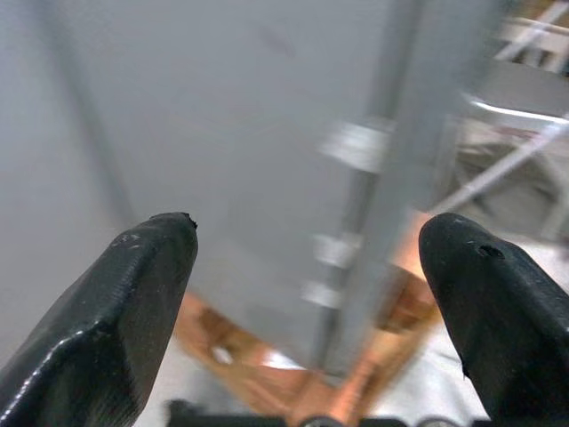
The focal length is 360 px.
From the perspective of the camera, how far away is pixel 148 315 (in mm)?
70

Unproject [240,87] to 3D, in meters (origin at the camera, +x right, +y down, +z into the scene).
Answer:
(-0.042, -0.112, 0.322)

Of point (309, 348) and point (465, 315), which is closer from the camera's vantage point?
point (465, 315)

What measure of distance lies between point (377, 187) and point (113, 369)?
0.908 ft

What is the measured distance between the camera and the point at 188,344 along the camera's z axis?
84.5 cm

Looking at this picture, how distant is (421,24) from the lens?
0.725ft

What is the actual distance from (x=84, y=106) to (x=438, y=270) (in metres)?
0.555

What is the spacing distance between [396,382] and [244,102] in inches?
30.44

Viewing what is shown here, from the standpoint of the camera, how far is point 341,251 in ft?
1.259

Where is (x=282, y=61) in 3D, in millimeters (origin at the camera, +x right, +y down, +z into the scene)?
(-4, -118, 282)

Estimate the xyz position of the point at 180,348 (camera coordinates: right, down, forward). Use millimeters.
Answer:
(-257, 324, 874)

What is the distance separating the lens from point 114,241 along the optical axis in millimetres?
77

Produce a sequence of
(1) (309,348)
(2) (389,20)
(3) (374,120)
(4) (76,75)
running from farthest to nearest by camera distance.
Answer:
(1) (309,348)
(4) (76,75)
(3) (374,120)
(2) (389,20)

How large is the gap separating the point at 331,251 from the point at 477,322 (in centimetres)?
31.7

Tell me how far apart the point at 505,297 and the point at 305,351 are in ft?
1.912

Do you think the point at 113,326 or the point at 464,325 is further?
the point at 464,325

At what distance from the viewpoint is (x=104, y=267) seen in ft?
0.220

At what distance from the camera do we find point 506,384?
68 mm

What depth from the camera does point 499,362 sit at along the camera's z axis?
0.228 ft

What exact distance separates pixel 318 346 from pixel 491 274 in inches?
20.78

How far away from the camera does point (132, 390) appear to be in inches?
2.66

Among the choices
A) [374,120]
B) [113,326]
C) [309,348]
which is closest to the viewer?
[113,326]
